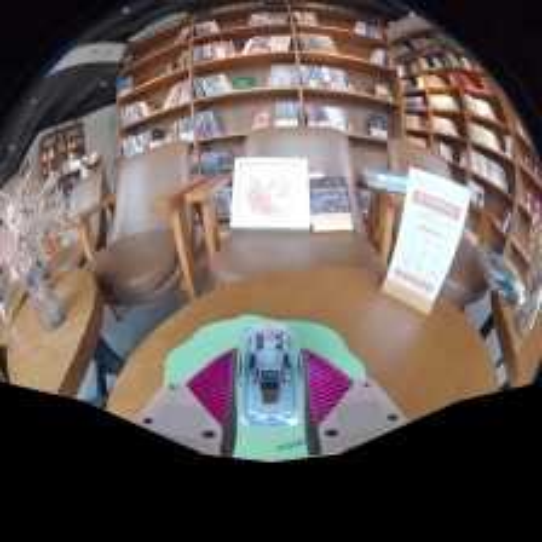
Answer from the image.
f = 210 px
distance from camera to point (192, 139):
148.2 centimeters.
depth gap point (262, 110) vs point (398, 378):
130.0 centimeters.
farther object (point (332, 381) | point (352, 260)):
Point (352, 260).
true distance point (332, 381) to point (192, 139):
196.3 centimeters.
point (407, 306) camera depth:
30.7 centimeters.
